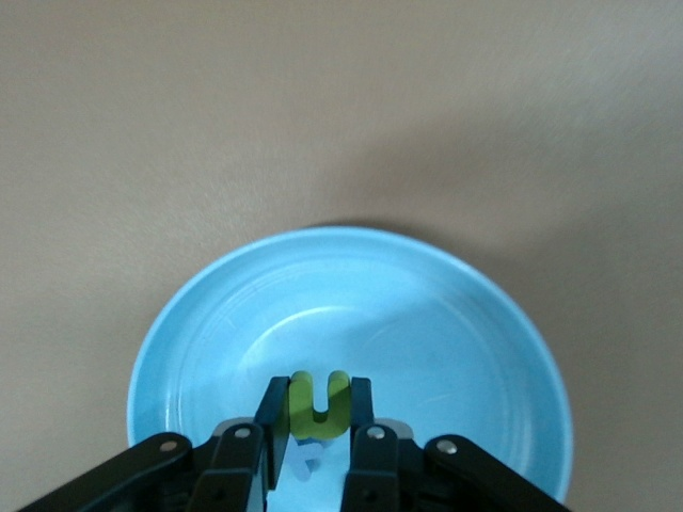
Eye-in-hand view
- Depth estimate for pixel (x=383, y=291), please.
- The scene depth at pixel (x=383, y=291) is 19.2 centimetres.
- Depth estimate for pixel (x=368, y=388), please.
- The scene depth at pixel (x=368, y=388) is 15.0 centimetres.
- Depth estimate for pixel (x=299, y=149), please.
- The scene depth at pixel (x=299, y=149) is 19.2 centimetres.
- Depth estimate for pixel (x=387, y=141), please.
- The scene depth at pixel (x=387, y=141) is 18.8 centimetres.
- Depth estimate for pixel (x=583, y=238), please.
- The scene depth at pixel (x=583, y=238) is 18.7 centimetres.
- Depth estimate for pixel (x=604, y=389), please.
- The scene depth at pixel (x=604, y=389) is 19.7 centimetres.
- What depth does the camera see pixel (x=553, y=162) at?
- The camera is separated from pixel (x=553, y=162) by 18.3 centimetres.
